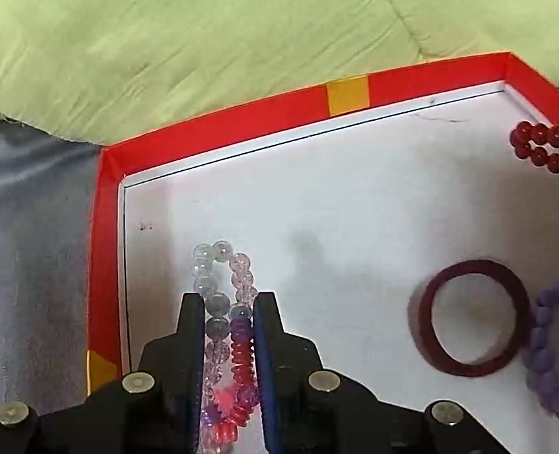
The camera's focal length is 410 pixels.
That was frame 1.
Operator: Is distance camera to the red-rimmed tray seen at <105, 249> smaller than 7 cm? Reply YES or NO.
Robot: NO.
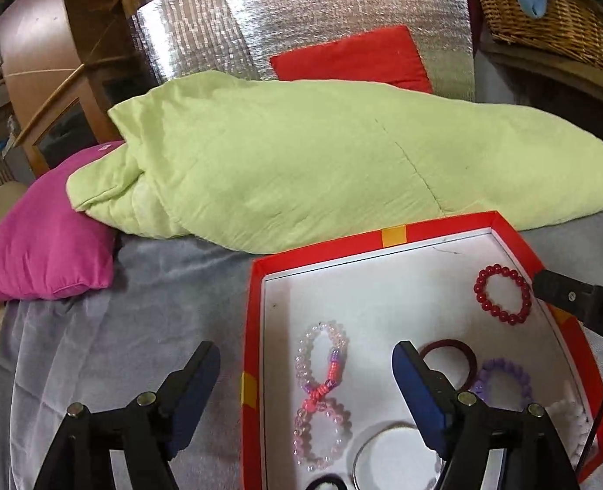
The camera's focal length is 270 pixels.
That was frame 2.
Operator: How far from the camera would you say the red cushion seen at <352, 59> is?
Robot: 59.0 cm.
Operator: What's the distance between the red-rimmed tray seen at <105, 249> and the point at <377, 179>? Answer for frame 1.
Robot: 13.6 cm.
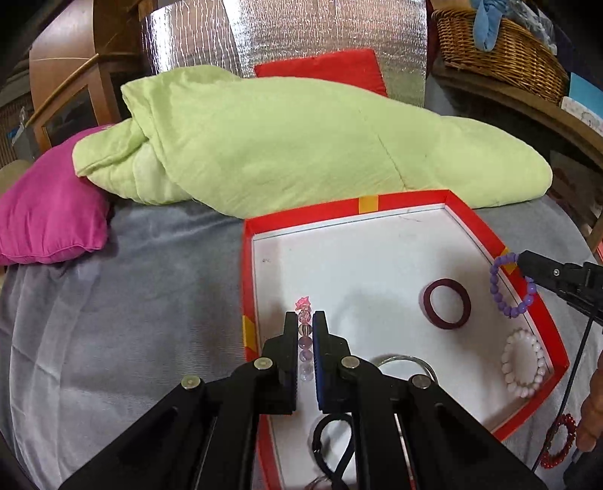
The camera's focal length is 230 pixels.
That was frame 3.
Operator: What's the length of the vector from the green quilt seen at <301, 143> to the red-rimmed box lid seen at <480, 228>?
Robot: 23.0 cm.
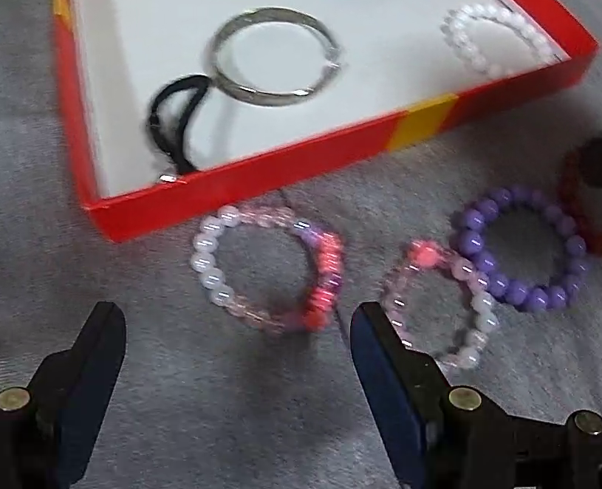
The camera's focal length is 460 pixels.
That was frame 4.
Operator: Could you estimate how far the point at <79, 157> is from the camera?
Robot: 15.5 cm.
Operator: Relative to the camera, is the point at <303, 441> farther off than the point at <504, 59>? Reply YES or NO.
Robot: NO.
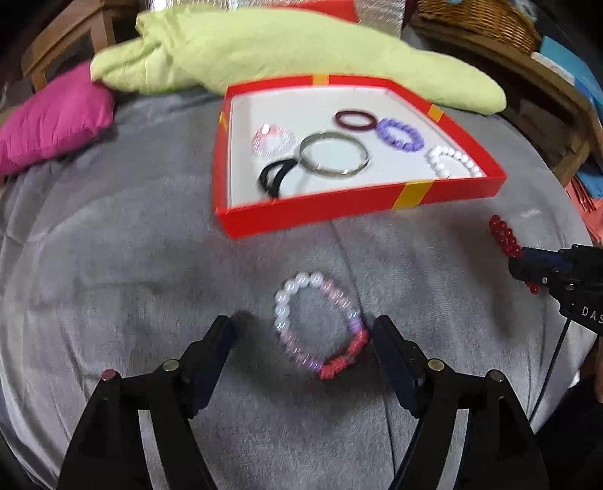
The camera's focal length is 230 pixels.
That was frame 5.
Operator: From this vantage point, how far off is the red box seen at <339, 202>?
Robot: 14.5 cm.
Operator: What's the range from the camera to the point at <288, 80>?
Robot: 27.0 cm.
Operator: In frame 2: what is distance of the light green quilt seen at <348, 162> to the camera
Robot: 24.1 cm.
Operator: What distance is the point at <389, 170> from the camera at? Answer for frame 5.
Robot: 18.3 cm.
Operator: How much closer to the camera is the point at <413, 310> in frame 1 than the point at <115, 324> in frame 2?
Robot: 14.3 cm.
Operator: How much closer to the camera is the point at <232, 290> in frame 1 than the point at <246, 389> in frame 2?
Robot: 3.3 cm.
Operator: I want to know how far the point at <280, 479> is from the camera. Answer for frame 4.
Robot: 13.4 cm.
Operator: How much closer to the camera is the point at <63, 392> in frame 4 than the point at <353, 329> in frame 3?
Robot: 10.2 cm.
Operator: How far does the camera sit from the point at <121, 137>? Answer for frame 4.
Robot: 18.8 cm.
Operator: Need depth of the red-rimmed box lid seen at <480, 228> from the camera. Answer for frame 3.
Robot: 21.1 cm.
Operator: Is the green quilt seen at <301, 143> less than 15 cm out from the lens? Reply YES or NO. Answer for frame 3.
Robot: NO.
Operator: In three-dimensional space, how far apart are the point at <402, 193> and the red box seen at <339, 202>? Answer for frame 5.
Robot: 4.8 cm.
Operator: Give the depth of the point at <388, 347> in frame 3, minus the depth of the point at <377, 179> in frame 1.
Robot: -4.0 cm.
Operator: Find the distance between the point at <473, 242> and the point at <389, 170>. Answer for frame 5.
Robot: 9.5 cm.
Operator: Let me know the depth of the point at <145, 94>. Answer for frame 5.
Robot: 27.5 cm.
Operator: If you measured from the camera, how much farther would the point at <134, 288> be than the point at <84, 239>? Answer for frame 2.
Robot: 5.7 cm.
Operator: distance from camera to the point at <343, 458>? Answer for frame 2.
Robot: 13.5 cm.
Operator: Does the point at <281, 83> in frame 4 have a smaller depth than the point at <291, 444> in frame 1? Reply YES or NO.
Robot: NO.
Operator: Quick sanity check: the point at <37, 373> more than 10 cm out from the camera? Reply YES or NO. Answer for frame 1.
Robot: YES.
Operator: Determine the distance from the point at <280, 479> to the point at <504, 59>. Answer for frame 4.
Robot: 22.7 cm.
